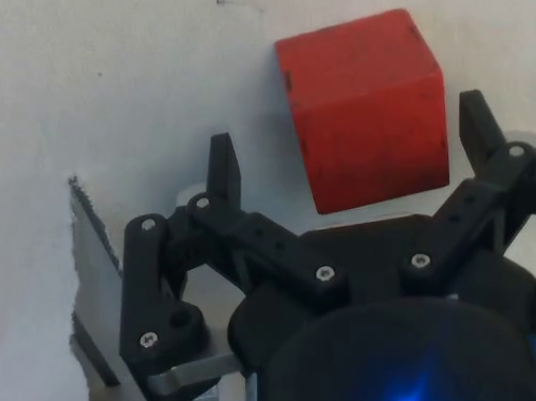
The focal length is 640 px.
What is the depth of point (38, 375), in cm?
35.0
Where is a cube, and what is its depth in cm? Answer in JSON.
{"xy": [366, 103], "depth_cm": 20.5}
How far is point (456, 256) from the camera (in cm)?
13.7
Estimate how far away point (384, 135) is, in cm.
21.3
